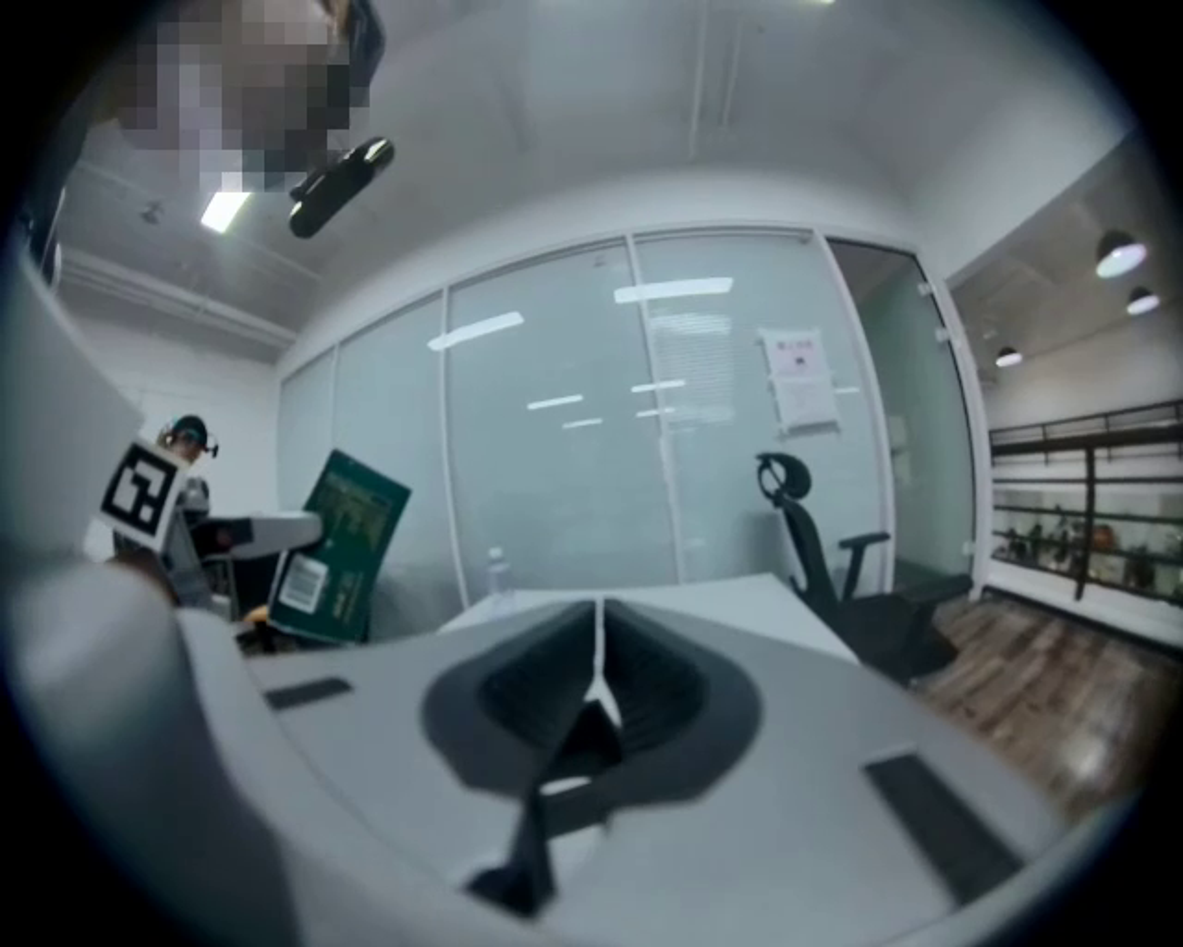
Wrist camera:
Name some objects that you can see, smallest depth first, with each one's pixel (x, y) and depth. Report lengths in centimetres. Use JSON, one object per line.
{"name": "clear plastic bottle", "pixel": [500, 574], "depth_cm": 67.8}
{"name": "white paper sheet", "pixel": [801, 383], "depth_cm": 107.1}

